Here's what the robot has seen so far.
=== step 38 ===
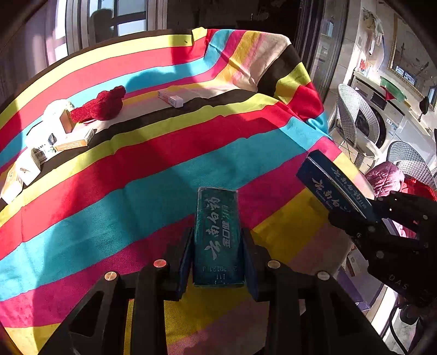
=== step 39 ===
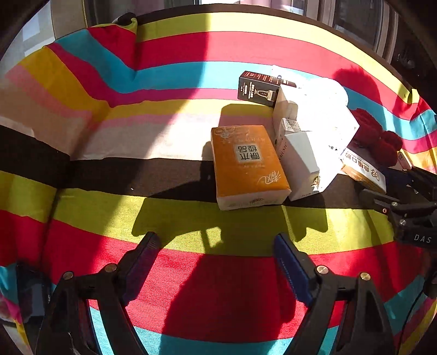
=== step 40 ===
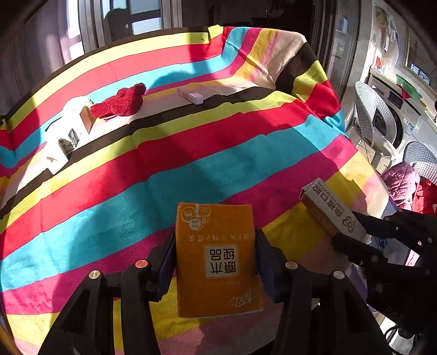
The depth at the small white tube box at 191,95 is 283 millimeters.
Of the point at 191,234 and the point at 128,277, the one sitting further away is the point at 191,234.
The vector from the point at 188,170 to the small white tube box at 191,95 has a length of 187 millimeters.
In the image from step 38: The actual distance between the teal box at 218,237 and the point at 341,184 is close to 115 millimeters.
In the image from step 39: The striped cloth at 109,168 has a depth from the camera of 157 millimeters.
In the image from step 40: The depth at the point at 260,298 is 84 millimeters.
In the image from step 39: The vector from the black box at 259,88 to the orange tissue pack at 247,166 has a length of 153 millimeters.
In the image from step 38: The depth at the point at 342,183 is 119 millimeters.
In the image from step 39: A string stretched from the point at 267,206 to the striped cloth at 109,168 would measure 164 millimeters.
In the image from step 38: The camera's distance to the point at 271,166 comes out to 194 millimeters.
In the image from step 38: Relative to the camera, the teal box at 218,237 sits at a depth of 101 millimeters.
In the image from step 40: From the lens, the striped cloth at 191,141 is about 215 millimeters away.
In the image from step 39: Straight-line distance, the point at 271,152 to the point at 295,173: 25 millimeters.
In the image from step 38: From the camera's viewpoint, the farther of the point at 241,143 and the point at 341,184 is the point at 241,143.
